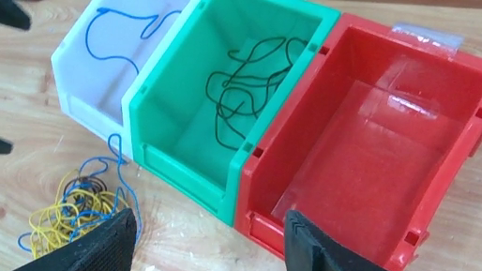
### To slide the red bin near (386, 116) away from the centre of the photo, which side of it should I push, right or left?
Left.

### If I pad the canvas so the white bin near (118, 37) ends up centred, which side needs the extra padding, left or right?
Left.

